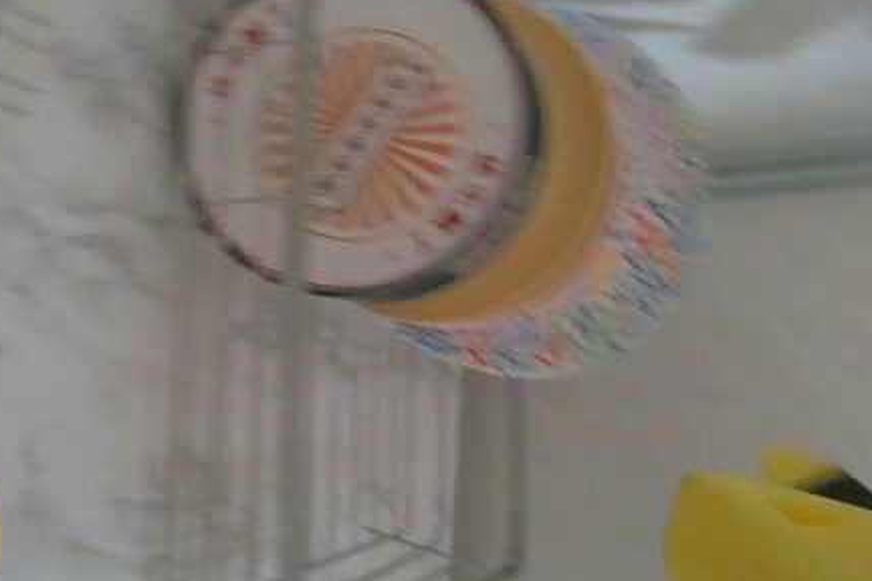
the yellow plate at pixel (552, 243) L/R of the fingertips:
Right.
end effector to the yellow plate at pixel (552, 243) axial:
0.317 meters.
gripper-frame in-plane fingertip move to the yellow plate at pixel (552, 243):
Right 0.119 meters, then down 0.131 meters.
